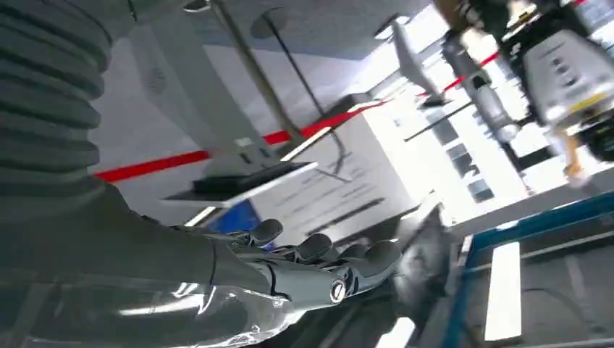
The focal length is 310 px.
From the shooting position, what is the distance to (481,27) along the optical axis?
171.8cm

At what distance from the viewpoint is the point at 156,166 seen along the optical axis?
91.1 cm

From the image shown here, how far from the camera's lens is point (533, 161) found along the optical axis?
565.4cm

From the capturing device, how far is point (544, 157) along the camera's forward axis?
18.424ft

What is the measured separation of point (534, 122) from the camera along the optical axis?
1.587 metres
